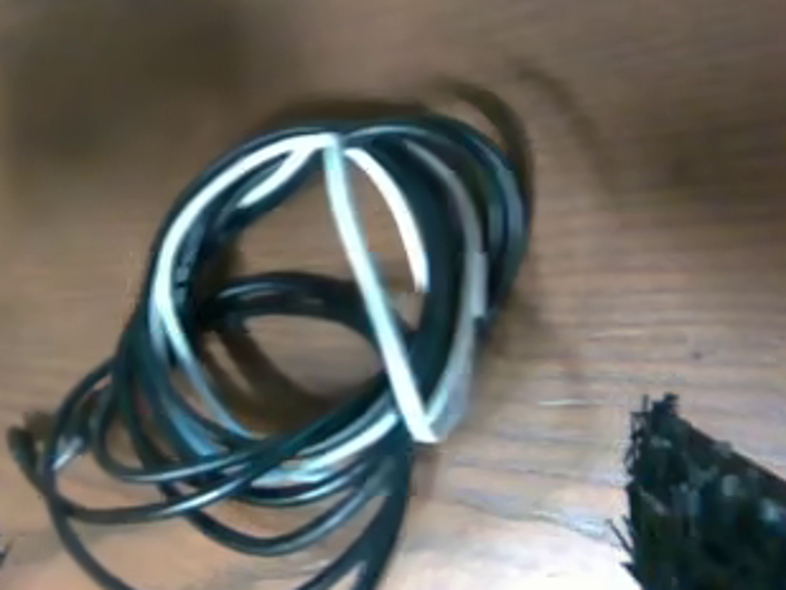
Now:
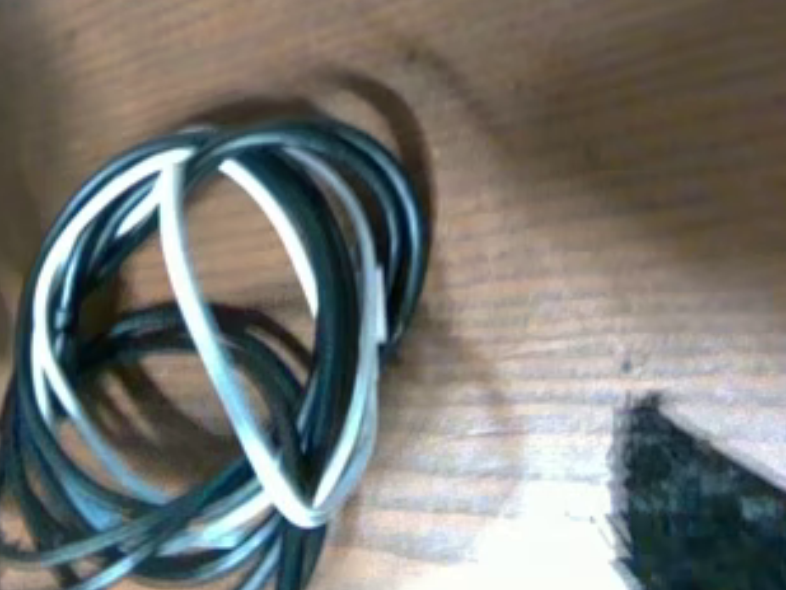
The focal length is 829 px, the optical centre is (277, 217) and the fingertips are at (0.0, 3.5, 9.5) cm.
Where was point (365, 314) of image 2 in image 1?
[466, 289]
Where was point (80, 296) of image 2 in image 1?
[201, 257]
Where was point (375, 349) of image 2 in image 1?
[472, 321]
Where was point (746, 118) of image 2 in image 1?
out of view
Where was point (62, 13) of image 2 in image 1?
[202, 12]
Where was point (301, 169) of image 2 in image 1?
[421, 160]
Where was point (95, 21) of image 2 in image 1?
[233, 21]
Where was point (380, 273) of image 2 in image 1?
[483, 256]
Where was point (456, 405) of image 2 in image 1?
[538, 379]
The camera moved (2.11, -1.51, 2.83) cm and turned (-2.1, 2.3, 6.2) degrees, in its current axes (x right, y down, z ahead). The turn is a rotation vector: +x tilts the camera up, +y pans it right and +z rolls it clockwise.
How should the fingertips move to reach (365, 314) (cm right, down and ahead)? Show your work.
In image 1: (466, 289)
Lens distortion: small
Corrected for the turn = (466, 289) rotated by (2.1, -2.3, -6.2) degrees = (436, 239)
Parallax in y = 239 − 314 = -75 px
Pixels from centre = 239 − 217 = 22 px
Depth = (focal length × move down − pixels from centre × move ahead) ÷ parallax = (829 × (-1.51) − 22 × 2.83) ÷ (-75) = (-1251.79 − 62.26) ÷ (-75) = -1314.05 ÷ (-75) = 17.5 cm
Right of the camera = (x − centre x) × depth ÷ focal length = (365 − 277) × 17.5 ÷ 829 = 1.9 cm
Down from the camera = (y − centre y) × depth ÷ focal length = (314 − 217) × 17.5 ÷ 829 = 2.0 cm
Offset = (right, down, depth) − fingertips = (1.9, 2.0, 17.5) − (0.0, 3.5, 9.5) = (1.9, -1.5, 8.0) cm
Would the fingertips close on that exact spot? no
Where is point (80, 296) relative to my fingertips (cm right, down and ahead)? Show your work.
In image 1: (201, 257)
Lens distortion: small
Corrected for the turn = (201, 257) rotated by (2.1, -2.3, -6.2) degrees = (171, 237)
Parallax in x = 171 − 80 = 91 px
Pixels from centre = 171 − 277 = -106 px
Depth = (focal length × move right − pixels from centre × move ahead) ÷ parallax = (829 × 2.11 − (-106) × 2.83) ÷ 91 = (1749.19 − (-299.98)) ÷ 91 = 2049.17 ÷ 91 = 22.5 cm
Right of the camera = (x − centre x) × depth ÷ focal length = (80 − 277) × 22.5 ÷ 829 = -5.3 cm
Down from the camera = (y − centre y) × depth ÷ focal length = (296 − 217) × 22.5 ÷ 829 = 2.1 cm
Offset = (right, down, depth) − fingertips = (-5.3, 2.1, 22.5) − (0.0, 3.5, 9.5) = (-5.3, -1.4, 13.0) cm
Would the fingertips close on that exact spot? no
